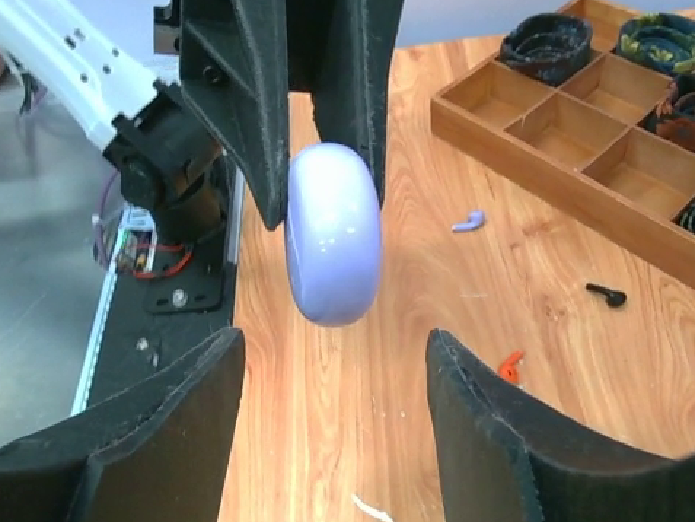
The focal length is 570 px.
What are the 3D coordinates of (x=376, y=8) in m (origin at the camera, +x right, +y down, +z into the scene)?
(0.008, -0.072, 0.163)

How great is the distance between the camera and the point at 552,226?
1.707 ft

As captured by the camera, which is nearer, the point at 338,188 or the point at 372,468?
the point at 338,188

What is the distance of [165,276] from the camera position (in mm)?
533

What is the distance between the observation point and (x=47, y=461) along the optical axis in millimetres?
64

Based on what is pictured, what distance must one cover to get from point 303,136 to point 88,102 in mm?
253

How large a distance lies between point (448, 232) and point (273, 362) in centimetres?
20.1

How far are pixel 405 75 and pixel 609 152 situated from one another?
0.276 meters

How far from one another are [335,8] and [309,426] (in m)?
0.327

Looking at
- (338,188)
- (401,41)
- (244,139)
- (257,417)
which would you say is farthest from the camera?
(401,41)

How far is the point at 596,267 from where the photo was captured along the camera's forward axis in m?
0.487

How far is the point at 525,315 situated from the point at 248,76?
36.3 centimetres

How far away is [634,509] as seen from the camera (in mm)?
45

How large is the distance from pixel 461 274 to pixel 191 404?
420mm

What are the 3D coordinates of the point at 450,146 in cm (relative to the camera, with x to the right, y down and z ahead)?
(11.0, -12.2, 60.3)

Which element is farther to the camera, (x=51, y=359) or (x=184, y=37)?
(x=51, y=359)

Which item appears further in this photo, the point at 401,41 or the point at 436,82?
the point at 401,41

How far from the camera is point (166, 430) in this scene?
3.48 inches

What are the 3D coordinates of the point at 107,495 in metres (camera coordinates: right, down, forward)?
(-0.029, 0.028, 0.068)

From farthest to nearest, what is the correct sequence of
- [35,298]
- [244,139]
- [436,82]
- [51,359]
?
[436,82], [35,298], [51,359], [244,139]

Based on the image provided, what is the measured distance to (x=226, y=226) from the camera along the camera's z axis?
1.838ft

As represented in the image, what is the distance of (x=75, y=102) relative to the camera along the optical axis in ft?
1.415

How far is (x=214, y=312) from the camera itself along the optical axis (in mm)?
508
